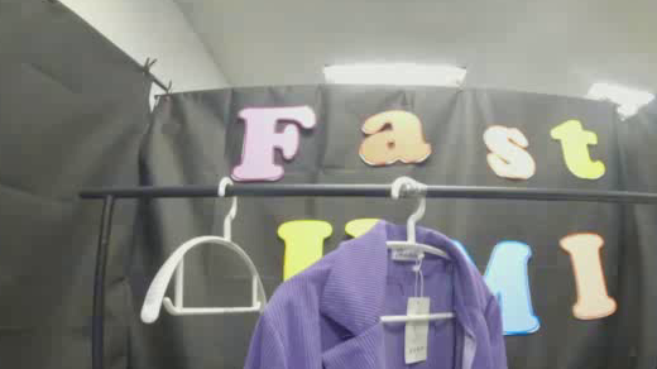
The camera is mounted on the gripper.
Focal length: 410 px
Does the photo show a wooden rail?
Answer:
no
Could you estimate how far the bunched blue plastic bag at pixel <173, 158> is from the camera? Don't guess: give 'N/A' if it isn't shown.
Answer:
N/A
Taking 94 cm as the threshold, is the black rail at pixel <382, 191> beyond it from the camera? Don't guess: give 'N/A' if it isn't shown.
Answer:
no
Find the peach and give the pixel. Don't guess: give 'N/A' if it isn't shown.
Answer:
N/A
